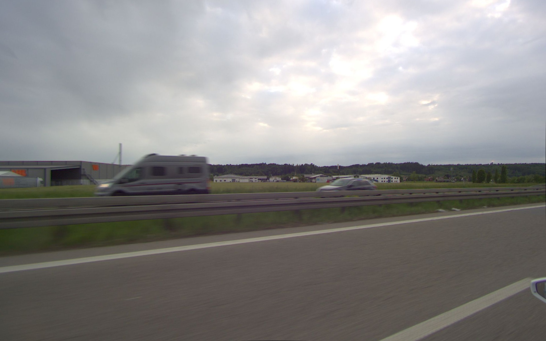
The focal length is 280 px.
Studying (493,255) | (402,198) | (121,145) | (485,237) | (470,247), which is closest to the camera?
(493,255)

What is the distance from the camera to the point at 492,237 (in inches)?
267

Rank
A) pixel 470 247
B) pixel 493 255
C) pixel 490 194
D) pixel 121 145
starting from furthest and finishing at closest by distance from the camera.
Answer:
pixel 121 145 > pixel 490 194 > pixel 470 247 > pixel 493 255

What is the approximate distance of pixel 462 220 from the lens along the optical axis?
9.23 m

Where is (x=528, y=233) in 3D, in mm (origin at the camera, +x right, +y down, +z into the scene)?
(6532, 1511, 7215)

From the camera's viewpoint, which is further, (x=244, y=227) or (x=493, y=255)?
(x=244, y=227)

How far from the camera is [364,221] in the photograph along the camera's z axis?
876 cm

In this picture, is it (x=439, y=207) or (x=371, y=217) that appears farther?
(x=439, y=207)

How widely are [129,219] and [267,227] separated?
329cm

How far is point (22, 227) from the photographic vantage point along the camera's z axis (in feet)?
17.4

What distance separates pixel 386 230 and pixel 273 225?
2.99 metres

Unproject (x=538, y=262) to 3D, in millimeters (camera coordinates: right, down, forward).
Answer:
(4515, 1492, 4798)

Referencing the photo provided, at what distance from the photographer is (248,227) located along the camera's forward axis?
7254 mm

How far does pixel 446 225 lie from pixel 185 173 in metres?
13.2

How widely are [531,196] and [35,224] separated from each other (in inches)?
976

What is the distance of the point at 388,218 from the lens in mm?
9578

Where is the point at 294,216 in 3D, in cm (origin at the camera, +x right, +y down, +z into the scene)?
(59, 130, 851)

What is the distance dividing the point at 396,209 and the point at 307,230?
5242 millimetres

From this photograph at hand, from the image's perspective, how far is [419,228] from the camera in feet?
25.7

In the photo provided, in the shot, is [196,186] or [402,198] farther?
[196,186]

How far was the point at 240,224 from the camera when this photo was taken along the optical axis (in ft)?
24.8

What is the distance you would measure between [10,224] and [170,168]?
11582mm

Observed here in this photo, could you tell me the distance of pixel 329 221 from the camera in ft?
28.4
